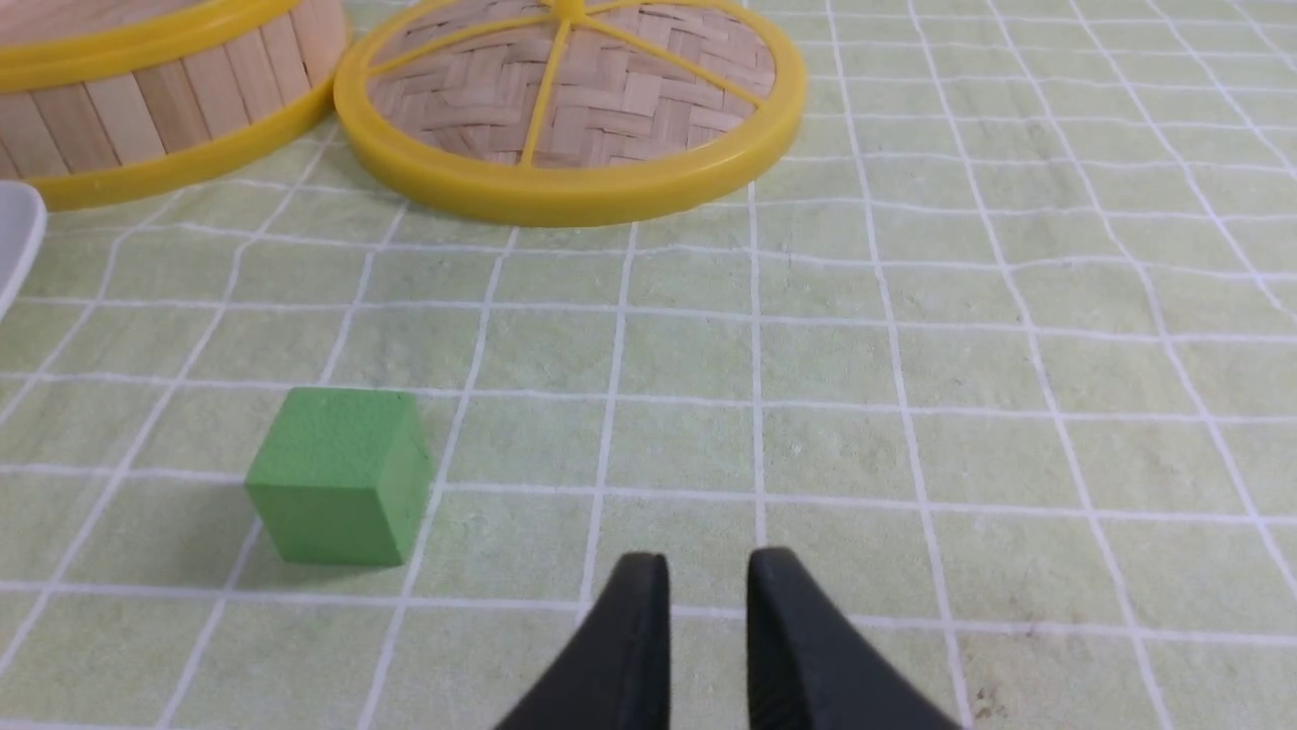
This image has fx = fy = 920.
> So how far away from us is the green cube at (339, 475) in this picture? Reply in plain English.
233 mm or so.
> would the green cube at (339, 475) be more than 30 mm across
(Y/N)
Y
